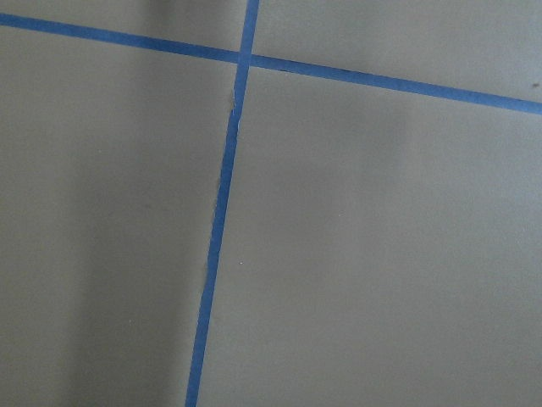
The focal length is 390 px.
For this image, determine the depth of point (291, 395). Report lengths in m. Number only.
0.345
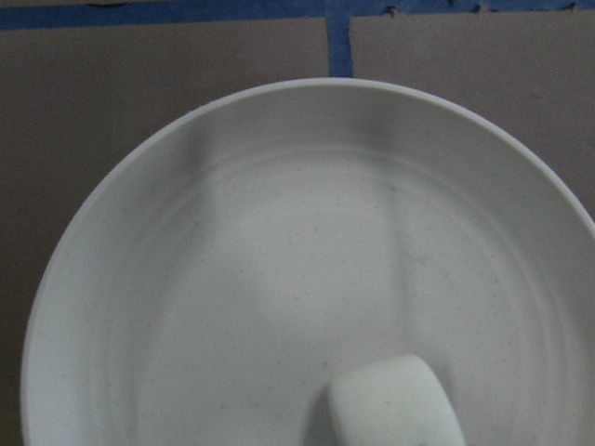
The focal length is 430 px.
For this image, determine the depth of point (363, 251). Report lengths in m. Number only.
0.168
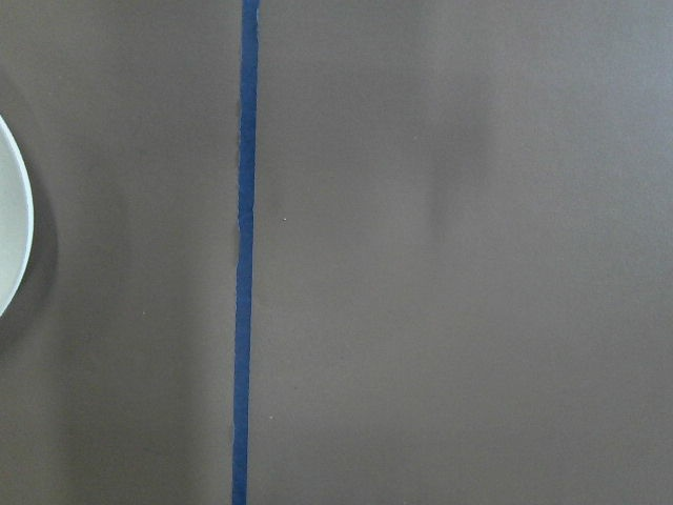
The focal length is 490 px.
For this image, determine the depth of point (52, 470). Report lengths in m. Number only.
0.322
